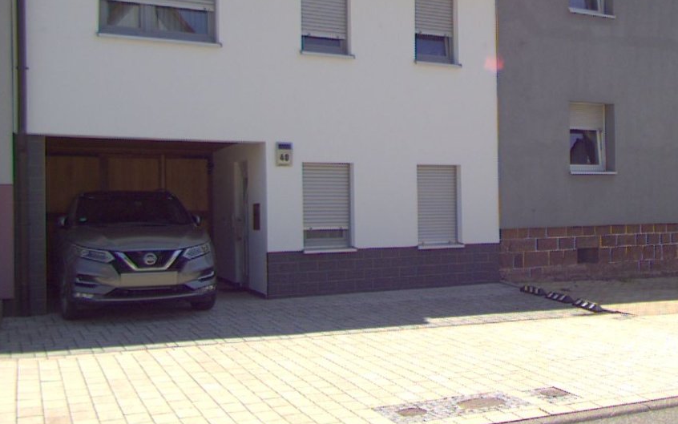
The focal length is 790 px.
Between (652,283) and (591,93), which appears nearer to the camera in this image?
(652,283)

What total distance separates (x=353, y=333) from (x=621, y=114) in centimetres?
826

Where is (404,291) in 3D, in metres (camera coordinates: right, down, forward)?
(1.01, 1.15, 11.87)

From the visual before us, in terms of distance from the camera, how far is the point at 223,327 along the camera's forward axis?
9.27 m

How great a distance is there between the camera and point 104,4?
11.5 meters

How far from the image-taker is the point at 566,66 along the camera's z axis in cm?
1382

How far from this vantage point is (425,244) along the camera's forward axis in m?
12.9

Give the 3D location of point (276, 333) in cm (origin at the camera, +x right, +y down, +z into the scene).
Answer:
(-65, 127, 884)

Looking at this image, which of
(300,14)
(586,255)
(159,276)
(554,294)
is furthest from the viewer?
(586,255)

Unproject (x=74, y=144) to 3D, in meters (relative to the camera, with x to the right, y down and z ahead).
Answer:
(-4.51, -1.14, 14.73)

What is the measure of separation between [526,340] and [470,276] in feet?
16.8

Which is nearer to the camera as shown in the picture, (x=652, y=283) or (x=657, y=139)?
(x=652, y=283)

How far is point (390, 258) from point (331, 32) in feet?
11.6

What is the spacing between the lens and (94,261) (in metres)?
9.83

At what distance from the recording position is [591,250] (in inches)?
564

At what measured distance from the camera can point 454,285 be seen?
12.5 metres

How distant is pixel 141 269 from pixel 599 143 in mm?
8801

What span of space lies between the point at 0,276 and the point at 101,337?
2.66m

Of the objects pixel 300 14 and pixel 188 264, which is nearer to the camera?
pixel 188 264

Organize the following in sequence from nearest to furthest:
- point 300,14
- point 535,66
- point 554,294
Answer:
point 554,294 < point 300,14 < point 535,66

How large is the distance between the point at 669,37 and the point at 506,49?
13.1 ft

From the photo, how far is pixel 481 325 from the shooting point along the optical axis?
9.06 meters

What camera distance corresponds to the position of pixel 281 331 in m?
8.88
